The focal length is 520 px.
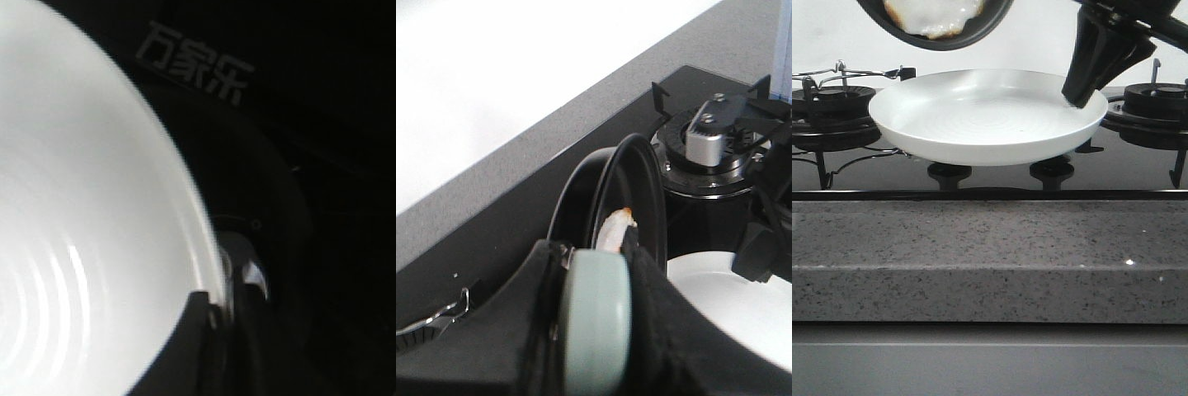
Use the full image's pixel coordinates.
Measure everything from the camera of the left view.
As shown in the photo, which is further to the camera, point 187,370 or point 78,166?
point 78,166

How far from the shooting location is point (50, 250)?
0.15m

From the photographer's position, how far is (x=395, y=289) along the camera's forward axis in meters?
0.16

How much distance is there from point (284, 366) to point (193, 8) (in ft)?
0.47

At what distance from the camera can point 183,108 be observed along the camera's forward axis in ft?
0.60

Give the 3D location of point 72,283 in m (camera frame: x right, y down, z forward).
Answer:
(-0.035, 0.024, 0.149)

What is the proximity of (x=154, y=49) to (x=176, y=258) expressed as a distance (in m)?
0.09

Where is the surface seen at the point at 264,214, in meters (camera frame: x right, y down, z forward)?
(0.022, 0.005, 0.174)

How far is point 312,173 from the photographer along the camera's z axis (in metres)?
0.17

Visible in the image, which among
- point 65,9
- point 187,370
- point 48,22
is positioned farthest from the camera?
point 65,9

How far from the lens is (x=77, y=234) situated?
14.8 cm

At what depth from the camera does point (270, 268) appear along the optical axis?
17.4 cm

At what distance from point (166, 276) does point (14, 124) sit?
0.195 feet

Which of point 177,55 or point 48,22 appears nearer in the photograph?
point 48,22

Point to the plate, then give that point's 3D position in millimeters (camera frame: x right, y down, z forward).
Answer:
(9,210), at (-53, 4, 151)

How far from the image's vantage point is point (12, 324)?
0.15m

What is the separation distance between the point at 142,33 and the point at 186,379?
5.74 inches

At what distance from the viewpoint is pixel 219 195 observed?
179 millimetres
